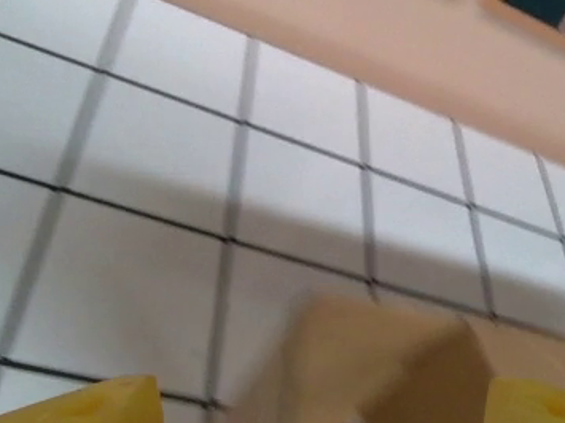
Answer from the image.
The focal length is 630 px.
**Does pixel (274, 10) sit beyond the 1100 millimeters mark from the camera?**
no

**Would you say pixel (543, 158) or pixel (307, 19) is farther from the camera?**
pixel (543, 158)

**closer to camera: pixel (72, 129) or pixel (342, 46)?**
pixel (72, 129)

**Work out how far pixel (175, 151) is from the camera's viewpoint. Roughly is fine.**
about 402 millimeters

